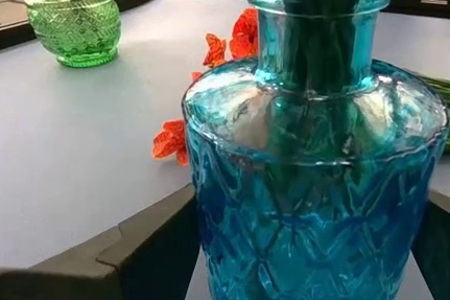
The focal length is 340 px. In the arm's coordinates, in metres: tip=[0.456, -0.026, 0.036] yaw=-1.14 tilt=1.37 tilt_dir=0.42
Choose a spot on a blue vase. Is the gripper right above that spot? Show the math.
Blue vase: pixel (317, 124)
Where the gripper would land: (295, 277)
Error right in the image ≈ -0.003 m
Error up in the image ≈ -0.023 m (measured in the arm's xy plane; from this camera angle, the point appears above the landing spot)
Image right, in the arm's axes = (cos(yaw), sin(yaw)) = (cos(-1.14), sin(-1.14)) = (0.418, -0.909)
Image up, in the arm's axes = (-sin(yaw), cos(yaw)) = (0.909, 0.418)
Move = error right × image right + error up × image up = -0.003 × (0.418, -0.909) + (-0.023) × (0.909, 0.418) = (-0.022, -0.007) m
New position = tip + move = (0.456, -0.026) + (-0.022, -0.007) = (0.434, -0.033) m
Length of the move = √((-0.022)² + (-0.007)²) = 0.023 m
Lined up (within 0.02 m)? 0.023 ≥ 0.02, so no
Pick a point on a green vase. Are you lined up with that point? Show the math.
Green vase: pixel (72, 7)
Where the gripper would land: (295, 277)
Error right in the image ≈ -0.176 m
Error up in the image ≈ 0.207 m
Image right, in the arm's axes = (cos(yaw), sin(yaw)) = (cos(-1.14), sin(-1.14)) = (0.418, -0.909)
Image up, in the arm's axes = (-sin(yaw), cos(yaw)) = (0.909, 0.418)
Move = error right × image right + error up × image up = -0.176 × (0.418, -0.909) + 0.207 × (0.909, 0.418) = (0.115, 0.247) m
New position = tip + move = (0.456, -0.026) + (0.115, 0.247) = (0.571, 0.221) m
Length of the move = √(0.115² + 0.247²) = 0.272 m
Lined up (within 0.02 m)? 0.272 ≥ 0.02, so no
